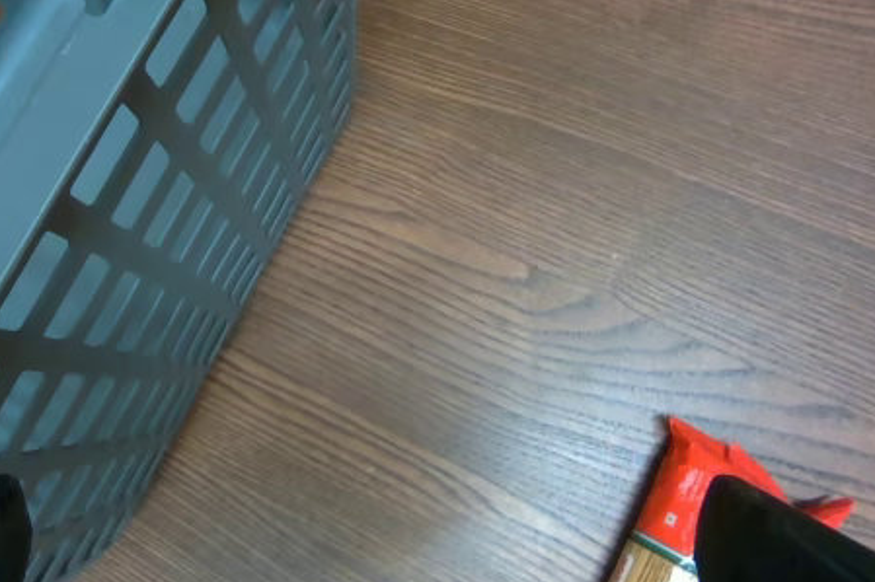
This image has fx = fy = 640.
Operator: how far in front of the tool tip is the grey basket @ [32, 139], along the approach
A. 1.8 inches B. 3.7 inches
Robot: A.
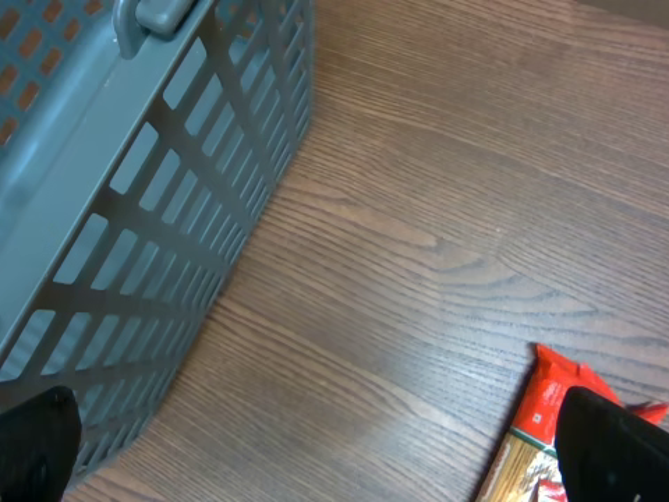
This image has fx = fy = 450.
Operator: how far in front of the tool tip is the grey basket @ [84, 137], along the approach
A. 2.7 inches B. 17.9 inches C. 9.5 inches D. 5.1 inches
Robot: A.
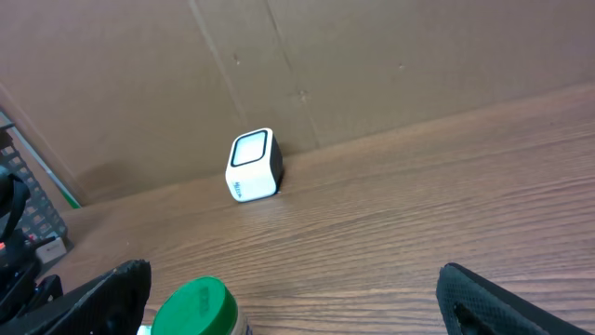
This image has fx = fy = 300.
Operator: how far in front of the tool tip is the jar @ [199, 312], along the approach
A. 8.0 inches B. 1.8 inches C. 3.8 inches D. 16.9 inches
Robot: C.
